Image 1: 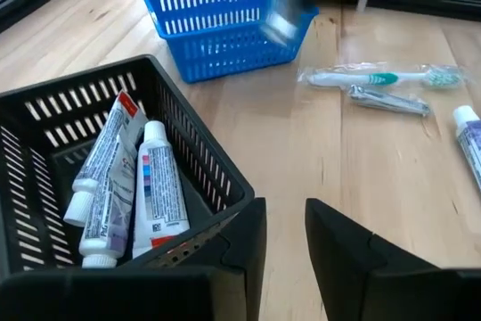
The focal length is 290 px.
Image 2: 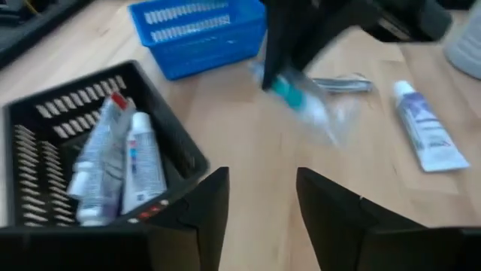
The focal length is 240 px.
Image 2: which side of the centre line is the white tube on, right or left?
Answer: Right.
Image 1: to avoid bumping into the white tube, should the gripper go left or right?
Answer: Right.
